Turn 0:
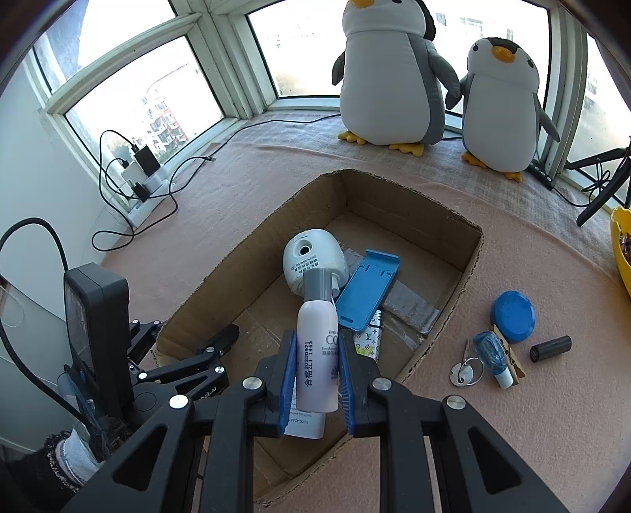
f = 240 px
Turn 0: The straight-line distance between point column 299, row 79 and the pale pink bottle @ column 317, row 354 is 635 mm.
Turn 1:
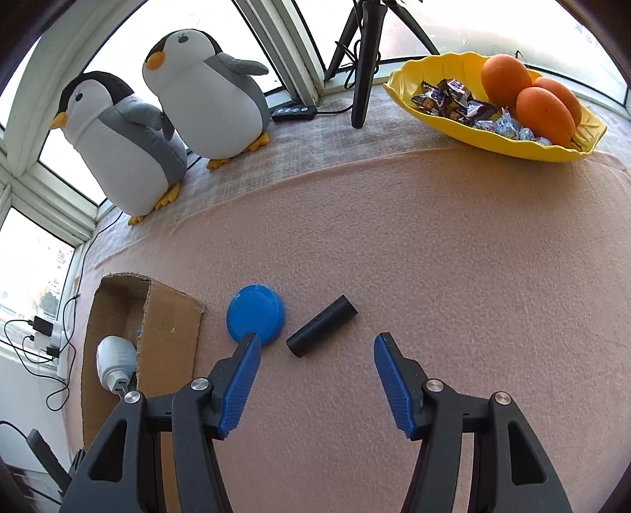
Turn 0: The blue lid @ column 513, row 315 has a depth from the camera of 164 mm.
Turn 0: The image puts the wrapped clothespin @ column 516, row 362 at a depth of 145 mm.
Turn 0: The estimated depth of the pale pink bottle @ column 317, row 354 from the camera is 111 mm.
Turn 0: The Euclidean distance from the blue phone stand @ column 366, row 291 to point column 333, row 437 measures 126 mm.
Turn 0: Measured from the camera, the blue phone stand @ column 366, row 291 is 207 mm away.
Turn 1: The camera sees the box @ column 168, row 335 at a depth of 169 mm.
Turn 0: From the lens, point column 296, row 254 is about 202 mm away.
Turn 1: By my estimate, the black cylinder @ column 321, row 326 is 158 mm from the camera.
